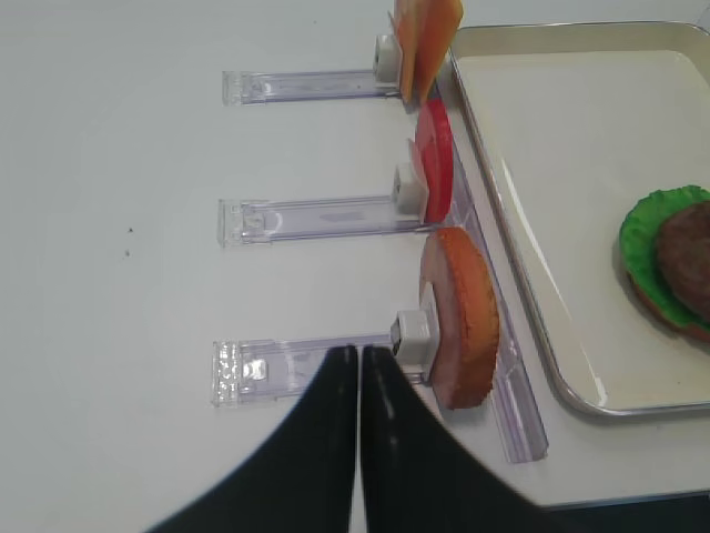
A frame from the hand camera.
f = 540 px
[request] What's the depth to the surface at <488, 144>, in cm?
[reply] roughly 44.6cm
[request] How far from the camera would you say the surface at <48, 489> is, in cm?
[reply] roughly 30.4cm
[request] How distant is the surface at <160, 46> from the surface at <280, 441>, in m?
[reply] roughly 0.532m
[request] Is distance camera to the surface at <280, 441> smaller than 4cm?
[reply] no
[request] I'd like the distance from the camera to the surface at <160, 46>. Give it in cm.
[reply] roughly 53.0cm
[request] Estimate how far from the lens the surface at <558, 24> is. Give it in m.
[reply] roughly 0.501m
